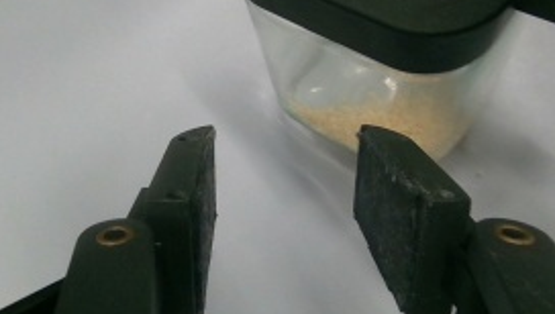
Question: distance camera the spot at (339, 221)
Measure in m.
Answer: 0.162

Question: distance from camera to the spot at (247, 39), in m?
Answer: 0.207

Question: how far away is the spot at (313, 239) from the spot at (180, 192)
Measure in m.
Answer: 0.091

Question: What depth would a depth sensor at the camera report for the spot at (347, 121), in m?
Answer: 0.176

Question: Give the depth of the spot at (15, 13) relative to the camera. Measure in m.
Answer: 0.250

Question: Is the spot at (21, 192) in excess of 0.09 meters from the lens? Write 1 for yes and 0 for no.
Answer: 1

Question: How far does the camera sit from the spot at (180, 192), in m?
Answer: 0.078

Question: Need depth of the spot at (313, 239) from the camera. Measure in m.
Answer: 0.161

